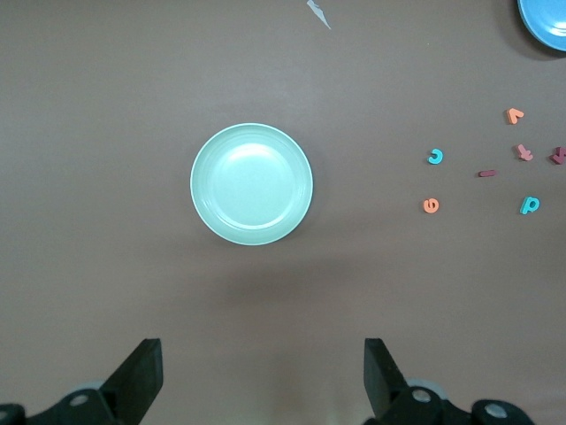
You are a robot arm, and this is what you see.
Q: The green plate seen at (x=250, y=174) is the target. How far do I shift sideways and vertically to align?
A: left by 4.9 centimetres; up by 9.5 centimetres
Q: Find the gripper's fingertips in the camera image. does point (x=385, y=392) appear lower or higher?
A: lower
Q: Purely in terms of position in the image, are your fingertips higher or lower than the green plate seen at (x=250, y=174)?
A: lower
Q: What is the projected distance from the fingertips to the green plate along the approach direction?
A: roughly 41.6 centimetres
